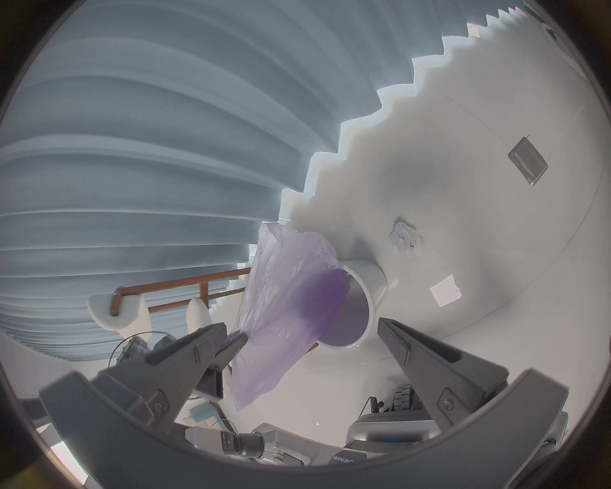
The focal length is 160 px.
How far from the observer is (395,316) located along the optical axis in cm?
47.9

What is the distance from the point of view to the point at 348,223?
0.585 m

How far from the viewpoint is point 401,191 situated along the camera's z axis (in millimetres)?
459

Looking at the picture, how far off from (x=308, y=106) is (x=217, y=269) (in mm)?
943

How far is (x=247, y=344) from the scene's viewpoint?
0.631ft

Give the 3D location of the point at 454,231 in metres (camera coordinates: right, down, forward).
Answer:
(0.426, -0.038, 0.365)

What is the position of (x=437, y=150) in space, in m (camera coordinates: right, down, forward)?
(0.403, -0.286, 0.371)

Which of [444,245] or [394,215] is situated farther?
[394,215]

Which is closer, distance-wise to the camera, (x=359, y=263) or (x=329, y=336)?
(x=329, y=336)

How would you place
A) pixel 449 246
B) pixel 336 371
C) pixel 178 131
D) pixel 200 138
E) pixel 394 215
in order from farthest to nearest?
pixel 336 371, pixel 394 215, pixel 449 246, pixel 200 138, pixel 178 131

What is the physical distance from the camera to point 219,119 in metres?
0.343

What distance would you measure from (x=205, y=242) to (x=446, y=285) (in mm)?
871

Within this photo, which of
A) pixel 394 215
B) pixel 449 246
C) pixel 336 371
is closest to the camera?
pixel 449 246

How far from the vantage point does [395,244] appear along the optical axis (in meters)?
0.459

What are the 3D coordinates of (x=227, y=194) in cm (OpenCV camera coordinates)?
(-27.9, -18.3, 55.2)

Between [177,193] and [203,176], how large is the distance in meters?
0.103

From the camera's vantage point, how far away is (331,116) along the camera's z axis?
48.5 cm

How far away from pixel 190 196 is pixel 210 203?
7.1cm

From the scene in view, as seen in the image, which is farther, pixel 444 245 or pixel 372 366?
pixel 372 366

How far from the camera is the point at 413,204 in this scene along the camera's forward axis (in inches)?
17.28

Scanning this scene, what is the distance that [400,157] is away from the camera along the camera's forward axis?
17.62 inches

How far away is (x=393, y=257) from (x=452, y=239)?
0.188 m

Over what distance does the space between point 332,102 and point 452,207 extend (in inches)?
19.41
